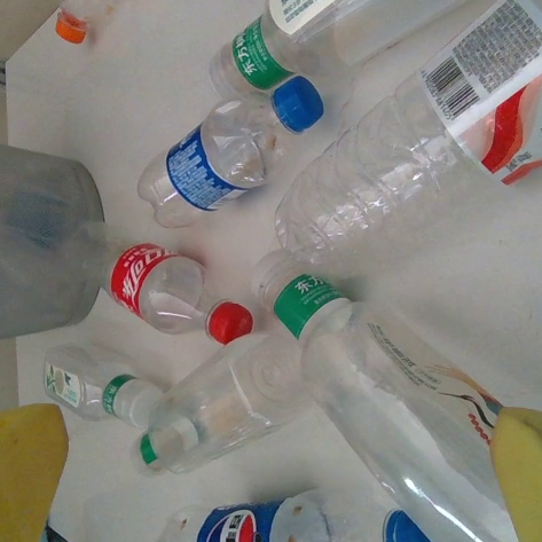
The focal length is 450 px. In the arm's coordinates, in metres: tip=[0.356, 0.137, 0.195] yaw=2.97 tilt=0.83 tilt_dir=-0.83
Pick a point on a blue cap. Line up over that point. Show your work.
Blue cap: at (296, 100)
Going straight down, the gripper lands at: (510, 334)
Error right in the picture ≈ -0.108 m
Error up in the picture ≈ 0.136 m
Picture right, in the arm's axes = (cos(yaw), sin(yaw)) = (cos(2.97), sin(2.97)) = (-0.985, 0.171)
Picture up, in the arm's axes = (-sin(yaw), cos(yaw)) = (-0.171, -0.985)
Move = error right × picture right + error up × picture up = -0.108 × (-0.985, 0.171) + 0.136 × (-0.171, -0.985) = (0.083, -0.152) m
New position = tip + move = (0.356, 0.137) + (0.083, -0.152) = (0.439, -0.015) m
Length of the move = √(0.083² + (-0.152)²) = 0.173 m
Lined up already (within 0.02 m)? 0.173 ≥ 0.02, so no
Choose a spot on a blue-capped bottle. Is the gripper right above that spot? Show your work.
Blue-capped bottle: at (233, 152)
Going straight down, the gripper lands at: (510, 334)
Error right in the picture ≈ -0.152 m
Error up in the picture ≈ 0.109 m
Picture right, in the arm's axes = (cos(yaw), sin(yaw)) = (cos(2.97), sin(2.97)) = (-0.985, 0.171)
Picture up, in the arm's axes = (-sin(yaw), cos(yaw)) = (-0.171, -0.985)
Move = error right × picture right + error up × picture up = -0.152 × (-0.985, 0.171) + 0.109 × (-0.171, -0.985) = (0.131, -0.133) m
New position = tip + move = (0.356, 0.137) + (0.131, -0.133) = (0.487, 0.004) m
Length of the move = √(0.131² + (-0.133)²) = 0.187 m
Lined up (within 0.02 m)? 0.187 ≥ 0.02, so no
